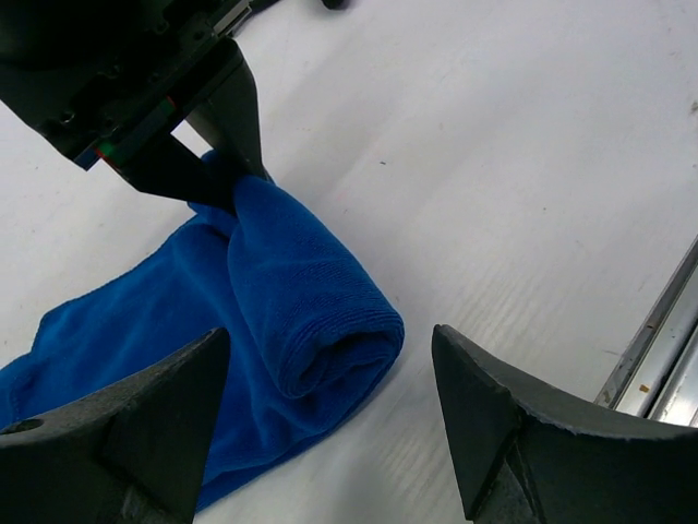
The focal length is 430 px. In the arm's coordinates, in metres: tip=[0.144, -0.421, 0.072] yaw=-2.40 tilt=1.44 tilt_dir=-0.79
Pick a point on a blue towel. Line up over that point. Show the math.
Blue towel: at (316, 333)
Going straight down, the gripper lands at: (332, 335)
Error right in the image ≈ -0.003 m
Error up in the image ≈ -0.002 m
Image right, in the arm's axes = (cos(yaw), sin(yaw)) = (cos(-2.40), sin(-2.40)) = (-0.737, -0.675)
Image up, in the arm's axes = (-sin(yaw), cos(yaw)) = (0.675, -0.737)
Move = error right × image right + error up × image up = -0.003 × (-0.737, -0.675) + (-0.002) × (0.675, -0.737) = (0.001, 0.003) m
Goal = tip + move = (0.144, -0.421) + (0.001, 0.003) = (0.145, -0.418) m
Distance to move = √(0.001² + 0.003²) = 0.003 m
Lined up to begin with (within 0.02 m)? 0.003 < 0.02, so yes
